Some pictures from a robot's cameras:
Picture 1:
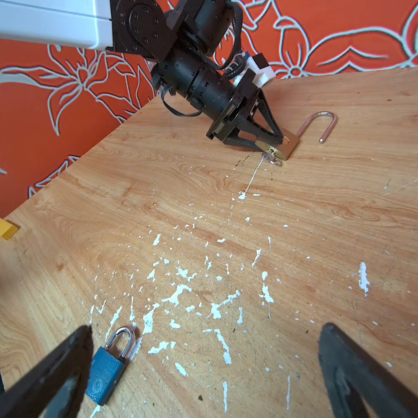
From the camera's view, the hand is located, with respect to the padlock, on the right.
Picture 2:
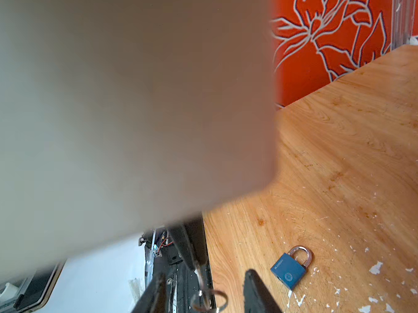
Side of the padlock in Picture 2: right.
